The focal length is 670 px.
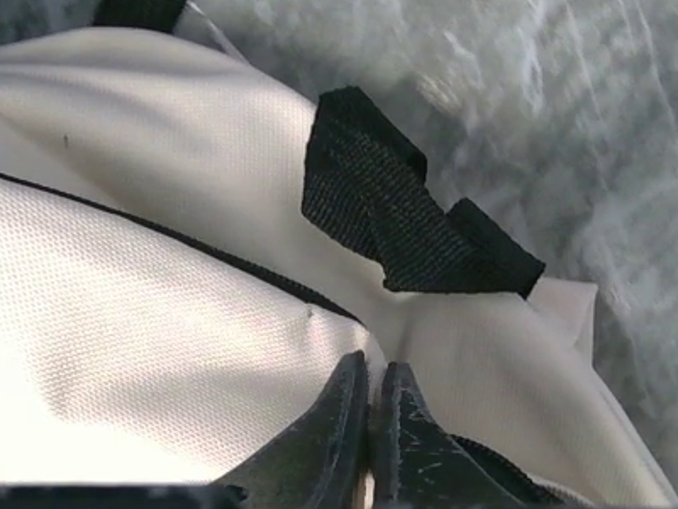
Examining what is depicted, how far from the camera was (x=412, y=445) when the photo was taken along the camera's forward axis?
90 mm

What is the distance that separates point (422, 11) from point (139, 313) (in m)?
0.124

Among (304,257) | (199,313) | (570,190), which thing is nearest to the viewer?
(199,313)

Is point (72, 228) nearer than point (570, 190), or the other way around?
point (72, 228)

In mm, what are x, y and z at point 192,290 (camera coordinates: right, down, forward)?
(-32, 8, 153)

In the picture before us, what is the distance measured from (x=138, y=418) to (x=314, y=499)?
3.88 inches

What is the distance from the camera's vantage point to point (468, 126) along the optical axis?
21.0cm

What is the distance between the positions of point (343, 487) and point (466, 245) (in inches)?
3.45

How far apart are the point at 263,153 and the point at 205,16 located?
67 millimetres

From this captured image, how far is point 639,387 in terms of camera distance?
21.5cm

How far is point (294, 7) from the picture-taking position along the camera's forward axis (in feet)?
0.711

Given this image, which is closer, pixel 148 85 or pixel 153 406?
pixel 153 406

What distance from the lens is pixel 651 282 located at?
205 millimetres

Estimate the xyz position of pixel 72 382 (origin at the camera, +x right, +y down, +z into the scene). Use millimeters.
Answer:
(-61, 30, 159)

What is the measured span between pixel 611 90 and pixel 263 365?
0.432ft

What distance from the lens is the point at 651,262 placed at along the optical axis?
204mm

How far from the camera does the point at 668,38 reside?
7.38 inches

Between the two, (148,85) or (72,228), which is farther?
(148,85)

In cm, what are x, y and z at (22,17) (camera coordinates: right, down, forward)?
(-10.7, -8.1, 24.3)

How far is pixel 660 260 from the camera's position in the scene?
203mm

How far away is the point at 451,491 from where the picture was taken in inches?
2.93

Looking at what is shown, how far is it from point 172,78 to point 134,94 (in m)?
0.011

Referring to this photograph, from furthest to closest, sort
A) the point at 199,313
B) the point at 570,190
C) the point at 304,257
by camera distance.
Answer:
1. the point at 570,190
2. the point at 304,257
3. the point at 199,313
